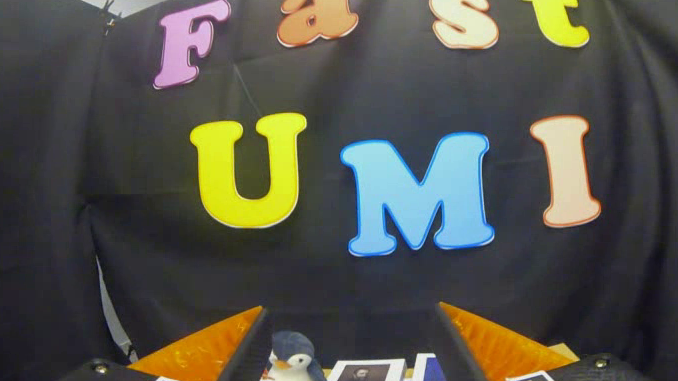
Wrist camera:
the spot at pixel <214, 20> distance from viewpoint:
924 millimetres
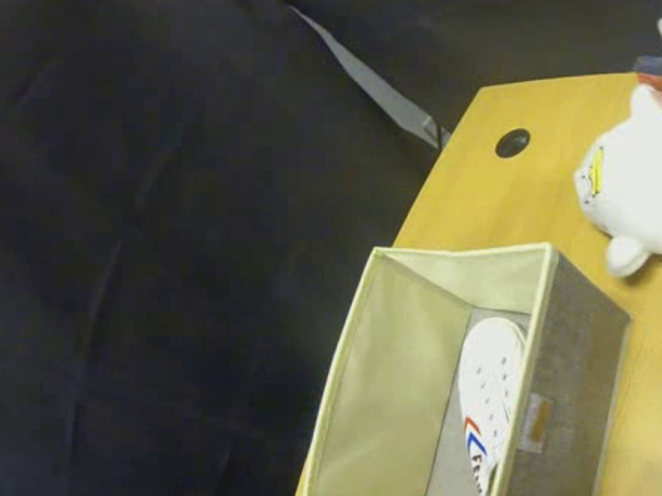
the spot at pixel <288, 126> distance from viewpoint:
1050 millimetres
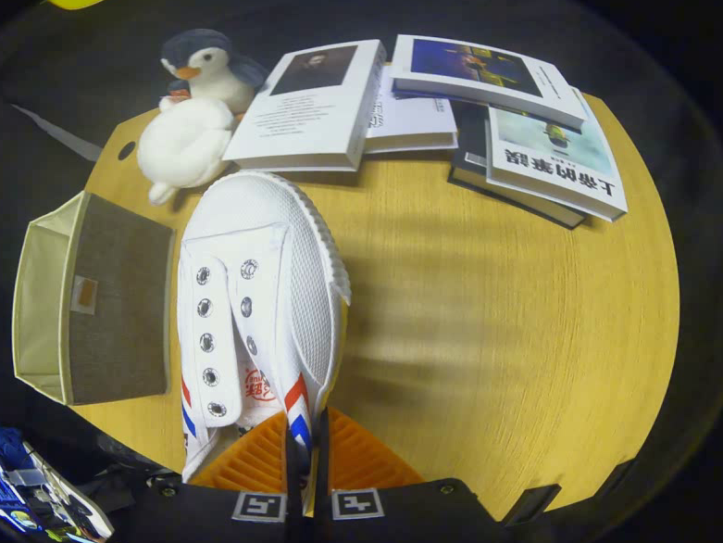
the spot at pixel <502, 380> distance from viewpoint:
285 millimetres
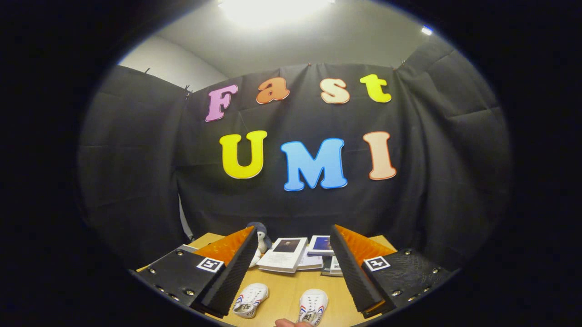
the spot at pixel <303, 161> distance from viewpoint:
832 millimetres
